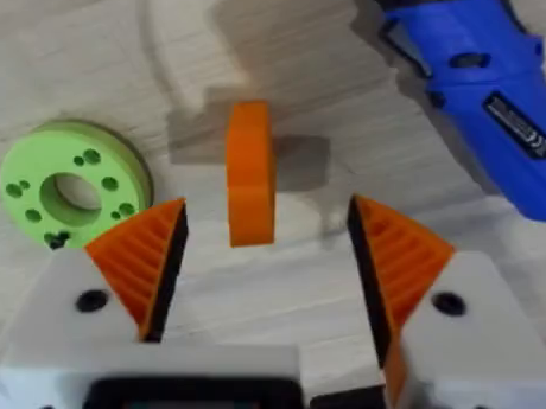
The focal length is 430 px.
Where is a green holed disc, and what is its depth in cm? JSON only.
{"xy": [69, 147], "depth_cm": 25.1}
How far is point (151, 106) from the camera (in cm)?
25.8
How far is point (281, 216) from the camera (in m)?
0.289
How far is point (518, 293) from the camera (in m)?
0.310
